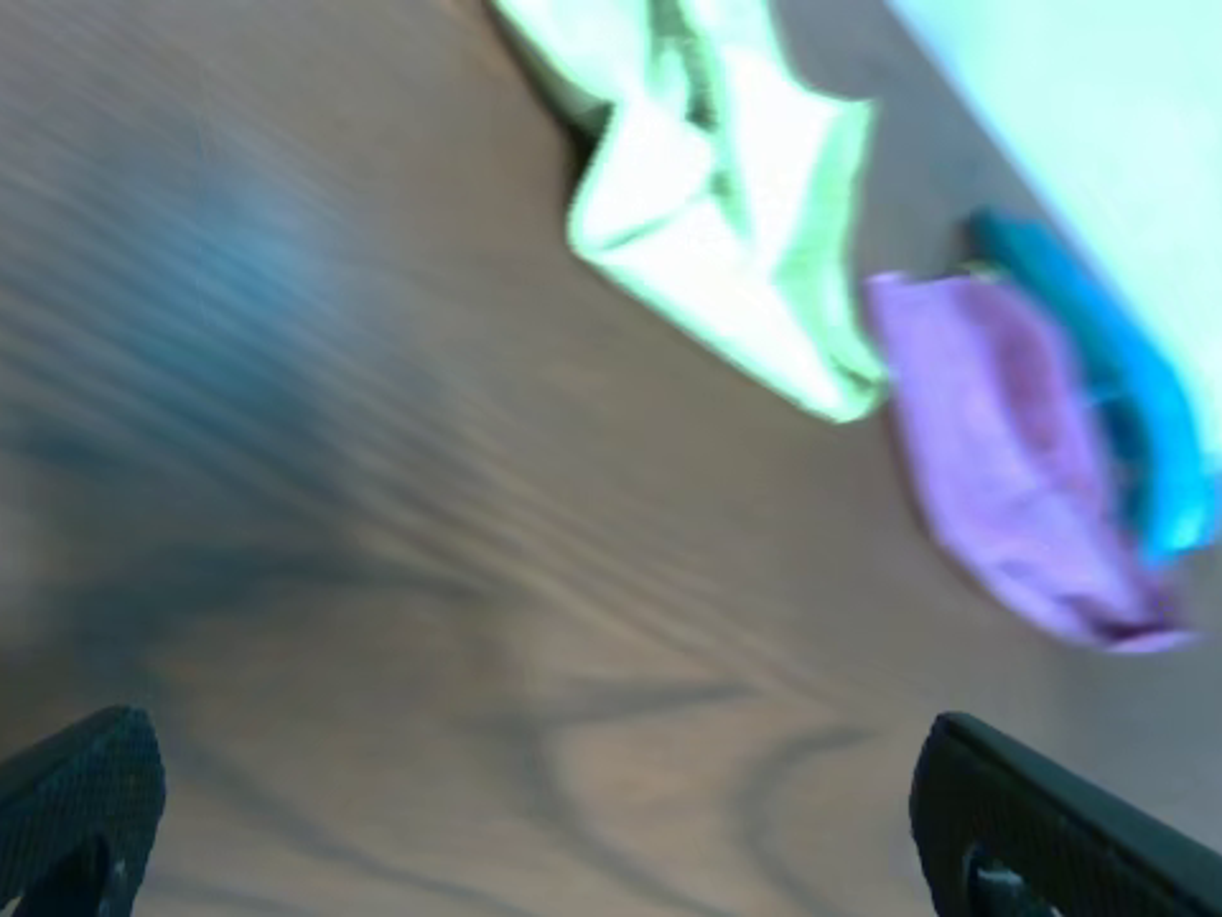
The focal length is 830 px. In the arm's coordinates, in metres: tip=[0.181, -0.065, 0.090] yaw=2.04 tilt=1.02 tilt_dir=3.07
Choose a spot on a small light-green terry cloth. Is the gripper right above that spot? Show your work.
Small light-green terry cloth: pixel (716, 189)
Going straight down, the gripper lands at: (200, 758)
Gap right in the picture ≈ 0.166 m
Gap up in the picture ≈ 0.216 m
Picture right, in the arm's axes = (cos(yaw), sin(yaw)) = (cos(2.04), sin(2.04)) = (-0.452, 0.892)
Picture up, in the arm's axes = (-sin(yaw), cos(yaw)) = (-0.892, -0.452)
Move = gap right * picture right + gap up * picture up = 0.166 * (-0.452, 0.892) + 0.216 * (-0.892, -0.452) = (-0.268, 0.050) m
Goal = tip + move = (0.181, -0.065) + (-0.268, 0.050) = (-0.087, -0.015) m
Length of the move = sqrt((-0.268)^2 + 0.050^2) = 0.273 m
Lined up (within 0.02 m)? 0.273 >= 0.02, so no
